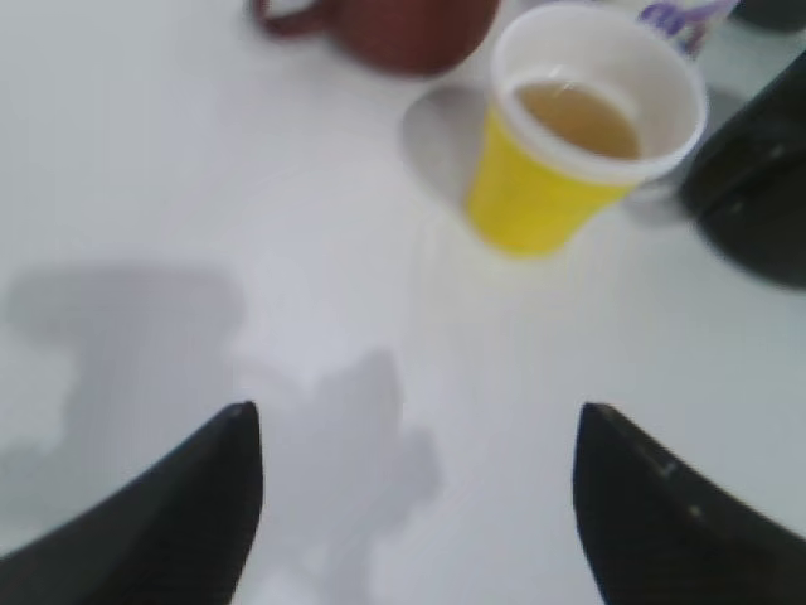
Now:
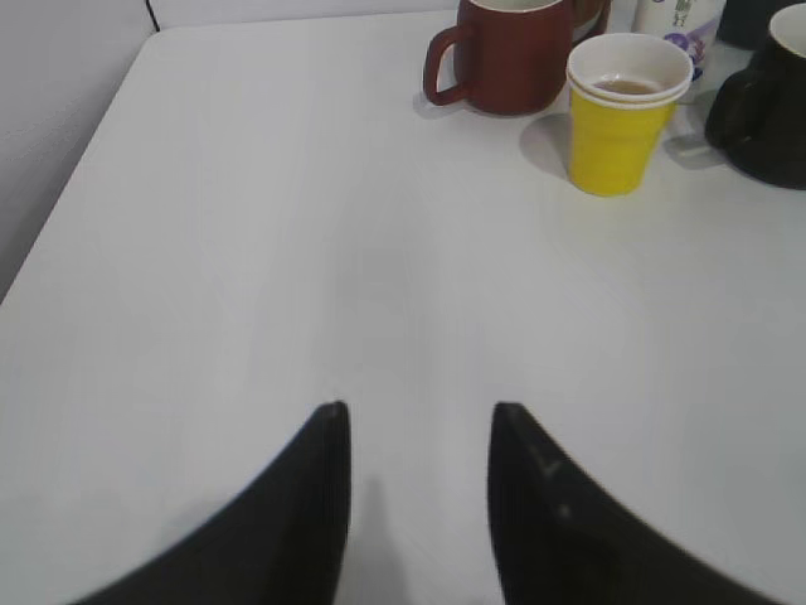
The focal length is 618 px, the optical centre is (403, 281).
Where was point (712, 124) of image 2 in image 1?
[696, 181]
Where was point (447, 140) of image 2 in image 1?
[284, 105]
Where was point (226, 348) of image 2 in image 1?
out of view
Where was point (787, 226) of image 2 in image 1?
[761, 360]
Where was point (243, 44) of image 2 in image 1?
out of view
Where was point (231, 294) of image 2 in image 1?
out of view
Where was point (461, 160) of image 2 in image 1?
[300, 153]
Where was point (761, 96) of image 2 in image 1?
[785, 161]
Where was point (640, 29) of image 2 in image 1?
out of view
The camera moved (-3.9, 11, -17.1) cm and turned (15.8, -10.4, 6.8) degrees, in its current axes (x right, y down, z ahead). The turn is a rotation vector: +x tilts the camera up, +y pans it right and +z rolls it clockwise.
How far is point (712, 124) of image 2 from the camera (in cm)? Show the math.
In image 1: (696, 181)
Lens distortion: small
With the camera's turn undone = (696, 181) rotated by (-15.8, 10.4, -6.8) degrees = (837, 307)
Parallax in y = 307 - 124 = 183 px
Pixels from centre = 307 - 281 = 26 px
Depth = (focal length · move down - pixels from centre · move ahead) / parallax = (618 · 11 - 26 · (-17.1)) / 183 = (6798 - (-444.6)) / 183 = 7242.6 / 183 = 39.6 cm
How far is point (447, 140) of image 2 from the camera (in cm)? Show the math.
In image 1: (284, 105)
Lens distortion: small
With the camera's turn undone = (284, 105) rotated by (-15.8, 10.4, -6.8) degrees = (391, 290)
Parallax in y = 290 - 140 = 150 px
Pixels from centre = 290 - 281 = 9 px
Depth = (focal length · move down - pixels from centre · move ahead) / parallax = (618 · 11 - 9 · (-17.1)) / 150 = (6798 - (-153.9)) / 150 = 6951.9 / 150 = 46.3 cm
